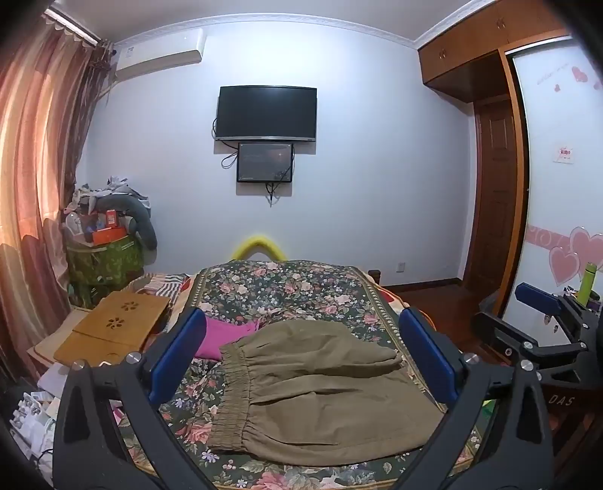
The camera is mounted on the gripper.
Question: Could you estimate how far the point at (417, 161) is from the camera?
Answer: The point at (417, 161) sits about 70.6 inches away.

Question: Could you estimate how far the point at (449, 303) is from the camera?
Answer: The point at (449, 303) sits about 71.1 inches away.

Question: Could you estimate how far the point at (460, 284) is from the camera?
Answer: The point at (460, 284) sits about 83.8 inches away.

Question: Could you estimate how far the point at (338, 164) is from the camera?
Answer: The point at (338, 164) sits about 67.0 inches away.

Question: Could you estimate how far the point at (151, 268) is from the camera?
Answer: The point at (151, 268) sits about 65.5 inches away.

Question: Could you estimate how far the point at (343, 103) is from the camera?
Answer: The point at (343, 103) sits about 62.4 inches away.

